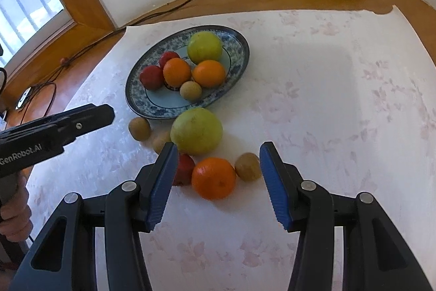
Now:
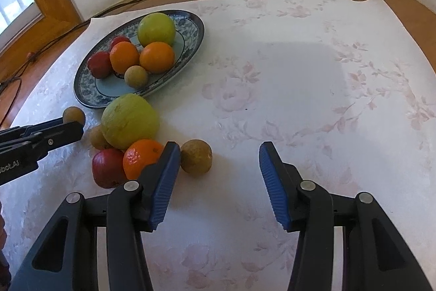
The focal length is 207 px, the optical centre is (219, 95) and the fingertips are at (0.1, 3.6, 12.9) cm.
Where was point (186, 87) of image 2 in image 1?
[237, 101]
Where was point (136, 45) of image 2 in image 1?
[183, 59]
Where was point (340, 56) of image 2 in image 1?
[365, 73]
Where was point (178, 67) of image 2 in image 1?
[229, 83]
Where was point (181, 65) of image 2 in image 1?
[232, 82]
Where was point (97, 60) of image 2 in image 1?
[149, 74]
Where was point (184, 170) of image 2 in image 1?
[239, 177]
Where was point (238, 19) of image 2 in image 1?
[276, 36]
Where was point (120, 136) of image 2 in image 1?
[197, 144]
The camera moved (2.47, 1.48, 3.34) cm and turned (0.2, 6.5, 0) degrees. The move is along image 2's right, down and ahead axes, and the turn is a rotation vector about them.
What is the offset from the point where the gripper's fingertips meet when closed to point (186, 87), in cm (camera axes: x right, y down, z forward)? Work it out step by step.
Match in image 1: (237, 101)
Lens distortion: small
With the camera's turn undone = (237, 101) rotated by (-0.2, -6.5, 0) degrees = (213, 102)
Disparity in x = 213 - 186 = 27 px
Pixels from centre = 213 - 219 = -6 px
Depth = (focal length * move right - pixels from centre * move ahead) / disparity = (207 * 2.47 - (-6) * 3.34) / 27 = (511.29 - (-20.04)) / 27 = 531.33 / 27 = 19.7 cm
Right of the camera = (x - centre x) * depth / focal length = (186 - 219) * 19.7 / 207 = -3.1 cm
Down from the camera = (y - centre y) * depth / focal length = (87 - 95) * 19.7 / 207 = -0.8 cm
Offset = (right, down, depth) - fingertips = (-3.1, -0.8, 19.7) - (0.1, 3.6, 12.9) = (-3.2, -4.4, 6.8) cm
Between the fingers? no
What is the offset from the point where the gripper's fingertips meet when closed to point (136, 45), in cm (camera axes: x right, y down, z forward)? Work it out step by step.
Match in image 1: (183, 59)
Lens distortion: too large to triangulate
Estimated depth: about 25.5 cm
Right of the camera: about -11.1 cm
Down from the camera: about -6.7 cm
Offset = (right, down, depth) - fingertips = (-11.1, -6.7, 25.5) - (0.1, 3.6, 12.9) = (-11.2, -10.3, 12.6) cm
Between the fingers? no
